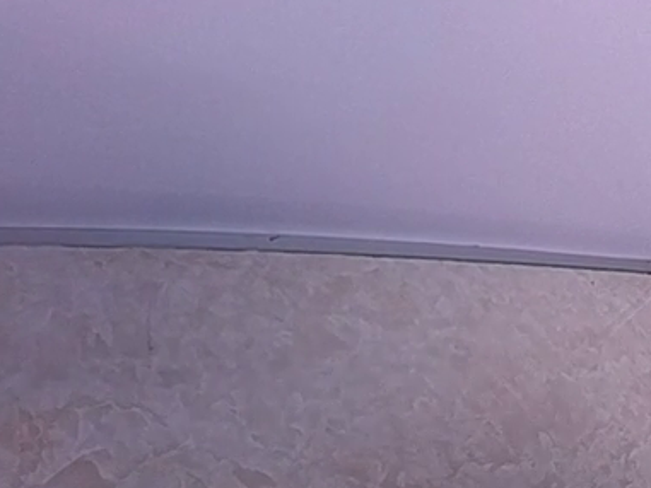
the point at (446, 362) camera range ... 0.501 m
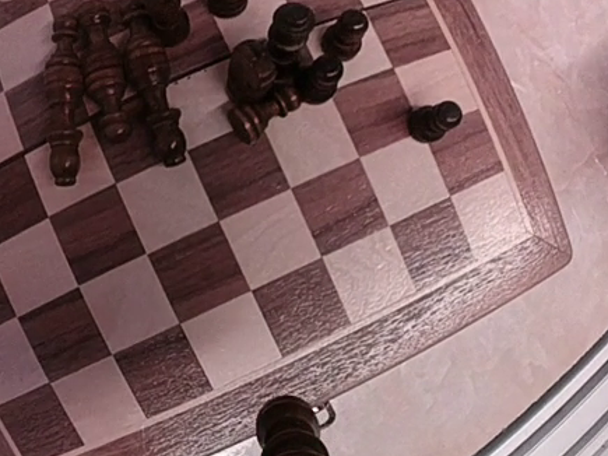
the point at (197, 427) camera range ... 0.186 m
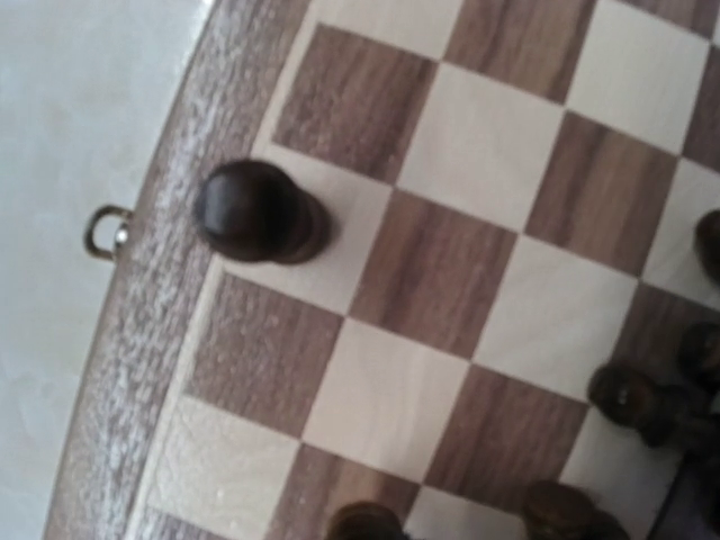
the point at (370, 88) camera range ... 0.126 m
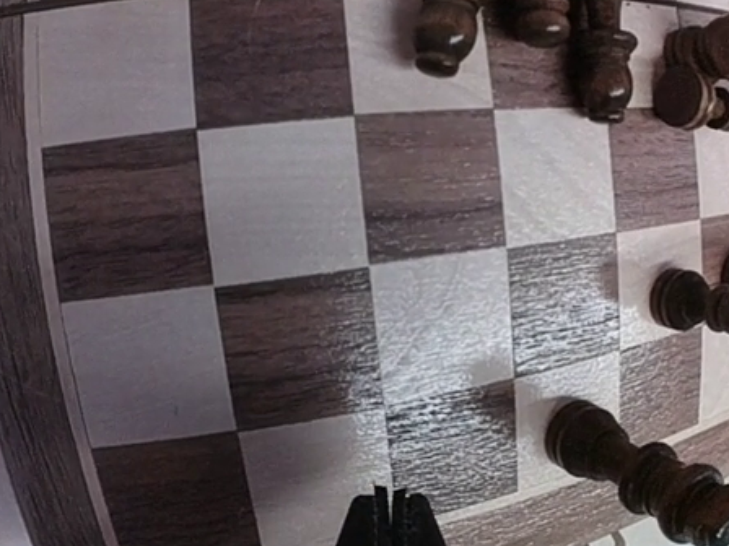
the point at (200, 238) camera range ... 0.106 m
